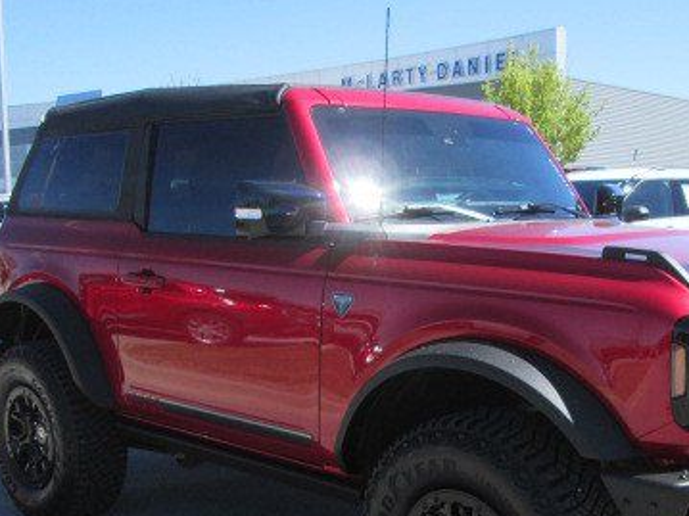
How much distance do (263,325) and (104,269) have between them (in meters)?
1.14

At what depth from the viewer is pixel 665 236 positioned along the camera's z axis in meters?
3.54

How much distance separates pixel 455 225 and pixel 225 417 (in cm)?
117

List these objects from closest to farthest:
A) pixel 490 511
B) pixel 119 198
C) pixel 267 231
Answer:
pixel 490 511, pixel 267 231, pixel 119 198

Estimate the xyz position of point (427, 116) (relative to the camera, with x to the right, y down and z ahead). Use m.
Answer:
(0.34, -0.58, 4.23)

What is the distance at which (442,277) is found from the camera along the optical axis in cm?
318

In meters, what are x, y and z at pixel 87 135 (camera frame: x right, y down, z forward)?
(-1.19, -0.57, 4.97)

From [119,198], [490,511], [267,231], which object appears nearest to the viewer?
[490,511]

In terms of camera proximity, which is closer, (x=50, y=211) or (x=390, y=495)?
(x=390, y=495)

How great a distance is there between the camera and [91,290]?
4653 mm

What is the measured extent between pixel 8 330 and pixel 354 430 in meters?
2.63

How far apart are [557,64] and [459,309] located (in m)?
41.8

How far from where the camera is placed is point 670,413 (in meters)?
2.63

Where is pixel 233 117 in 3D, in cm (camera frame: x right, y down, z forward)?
(-43, -55, 414)

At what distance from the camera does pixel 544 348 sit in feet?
9.49

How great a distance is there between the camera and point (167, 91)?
14.9 ft

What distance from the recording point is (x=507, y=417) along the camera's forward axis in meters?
2.95

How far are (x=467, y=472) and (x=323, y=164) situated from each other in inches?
52.6

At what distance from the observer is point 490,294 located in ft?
9.99

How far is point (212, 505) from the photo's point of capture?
5.14m

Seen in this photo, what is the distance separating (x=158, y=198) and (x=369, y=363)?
5.04ft

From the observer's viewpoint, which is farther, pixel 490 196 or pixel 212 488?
pixel 212 488
